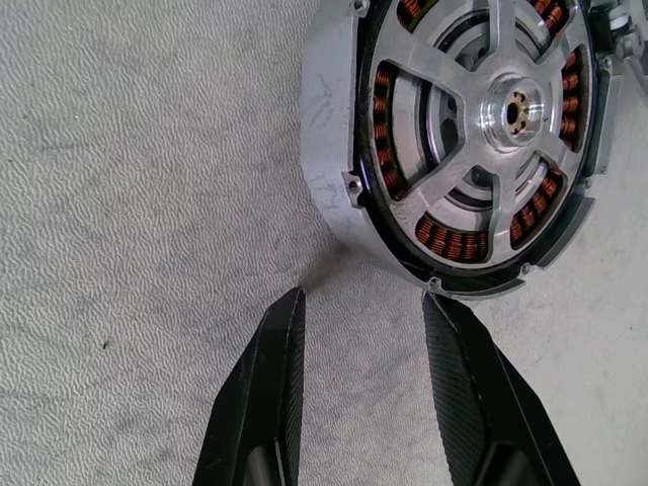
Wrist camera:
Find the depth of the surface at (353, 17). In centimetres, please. 8.3
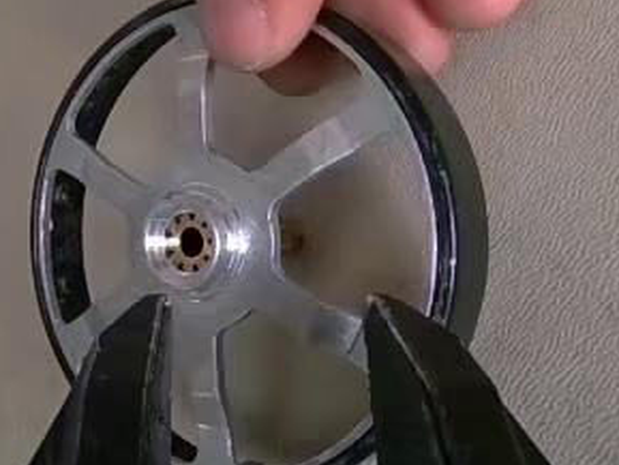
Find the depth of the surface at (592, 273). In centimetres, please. 12.3
